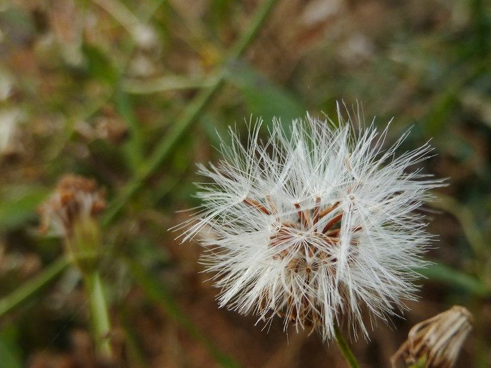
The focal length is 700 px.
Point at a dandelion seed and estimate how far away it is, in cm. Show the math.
Pixel: (314, 225)
Edge pixels: (180, 225), (427, 235)
Apparent span = sqrt((427 - 180)^2 + (235 - 225)^2) = 247 px
Real span: about 2.1 cm
Depth = focal length * real span / apparent span = 700 * 2.1 / 247 = 6.0 cm
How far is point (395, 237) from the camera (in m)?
0.059
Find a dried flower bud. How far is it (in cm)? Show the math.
Pixel: (76, 217)
Edge pixels: (68, 175), (85, 270)
Apparent span = sqrt((85 - 68)^2 + (270 - 175)^2) = 97 px
Real span: about 1.0 cm
Depth = focal length * real span / apparent span = 700 * 1.0 / 97 = 7.2 cm
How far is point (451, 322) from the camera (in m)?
0.060
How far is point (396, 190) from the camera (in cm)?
6.0
